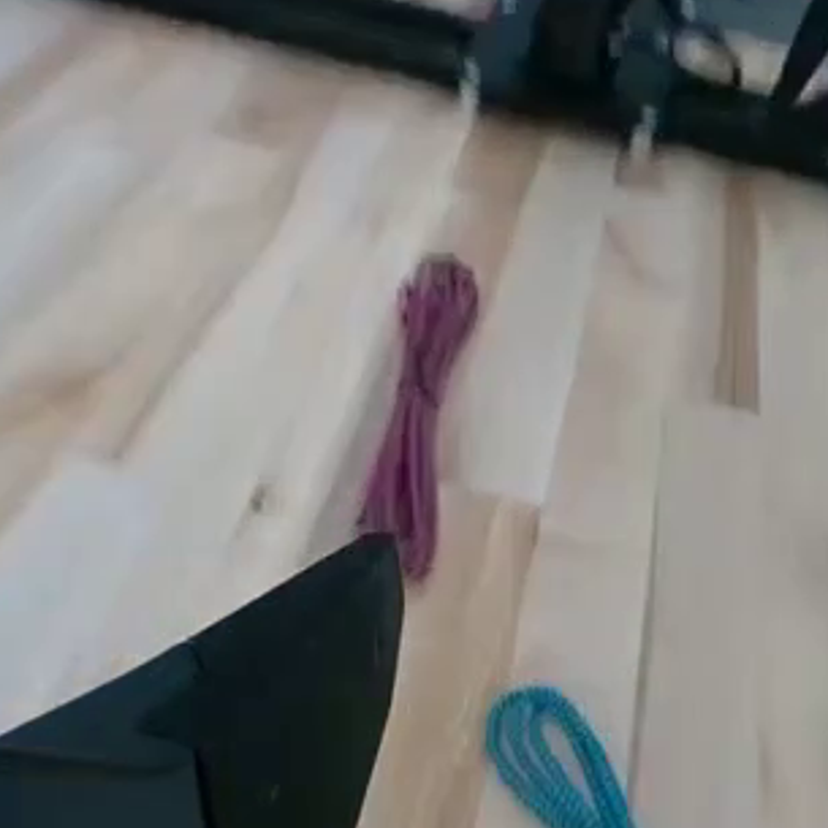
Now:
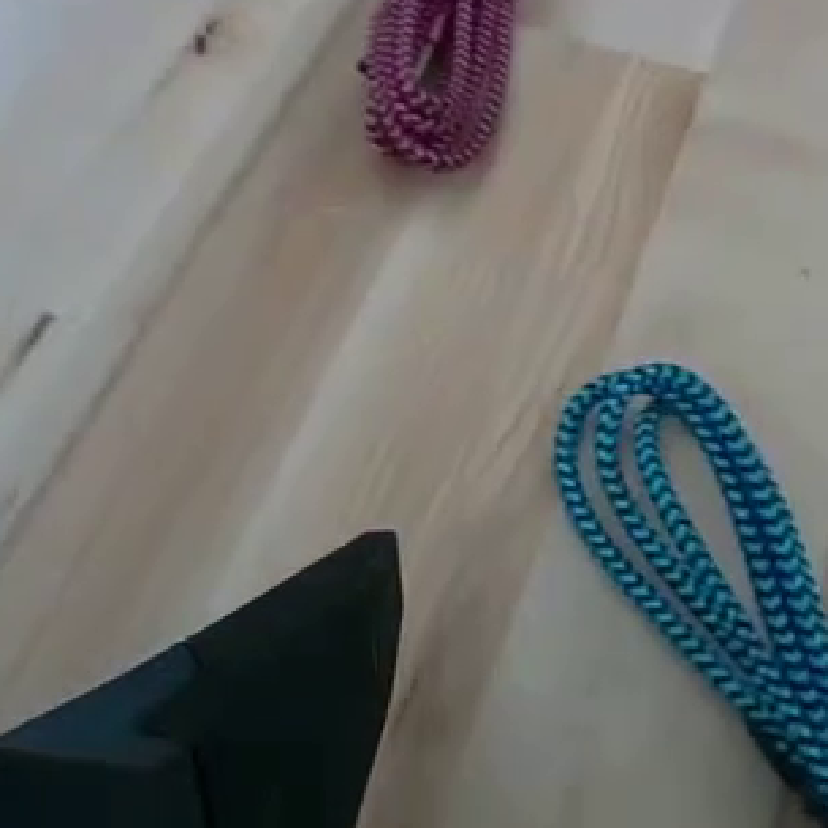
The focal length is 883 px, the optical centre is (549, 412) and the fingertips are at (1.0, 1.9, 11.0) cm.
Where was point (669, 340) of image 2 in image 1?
[539, 669]
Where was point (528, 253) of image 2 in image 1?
[459, 623]
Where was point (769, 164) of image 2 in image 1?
[580, 559]
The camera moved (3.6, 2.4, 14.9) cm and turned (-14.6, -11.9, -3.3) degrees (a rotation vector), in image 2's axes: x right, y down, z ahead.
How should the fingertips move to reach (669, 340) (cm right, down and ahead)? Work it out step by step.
Match in image 1: (539, 669)
Lens distortion: small
With the camera's turn undone = (539, 669) rotated by (14.6, 11.9, 3.3) degrees = (714, 443)
Disparity in y = 443 - 340 = 103 px
Pixels from centre = 443 - 412 = 31 px
Depth = (focal length * move down - pixels from centre * move ahead) / disparity = (883 * 2.4 - 31 * 14.9) / 103 = (2119.2 - 461.9) / 103 = 1657.3 / 103 = 16.1 cm
Right of the camera = (x - centre x) * depth / focal length = (669 - 549) * 16.1 / 883 = 2.2 cm
Down from the camera = (y - centre y) * depth / focal length = (340 - 412) * 16.1 / 883 = -1.3 cm
From the fingertips = (right, down, depth) - fingertips = (2.2, -1.3, 16.1) - (1.0, 1.9, 11.0) = (1.2, -3.2, 5.1) cm
Between the fingers? no
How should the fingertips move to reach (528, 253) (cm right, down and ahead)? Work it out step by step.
Match in image 1: (459, 623)
Lens distortion: small
With the camera's turn undone = (459, 623) rotated by (14.6, 11.9, 3.3) degrees = (639, 393)
Disparity in y = 393 - 253 = 140 px
Pixels from centre = 393 - 412 = -19 px
Depth = (focal length * move down - pixels from centre * move ahead) / disparity = (883 * 2.4 - (-19) * 14.9) / 140 = (2119.2 - (-283.1)) / 140 = 2402.3 / 140 = 17.2 cm
Right of the camera = (x - centre x) * depth / focal length = (528 - 549) * 17.2 / 883 = -0.4 cm
Down from the camera = (y - centre y) * depth / focal length = (253 - 412) * 17.2 / 883 = -3.1 cm
From the fingertips = (right, down, depth) - fingertips = (-0.4, -3.1, 17.2) - (1.0, 1.9, 11.0) = (-1.4, -5.0, 6.2) cm
Between the fingers? no
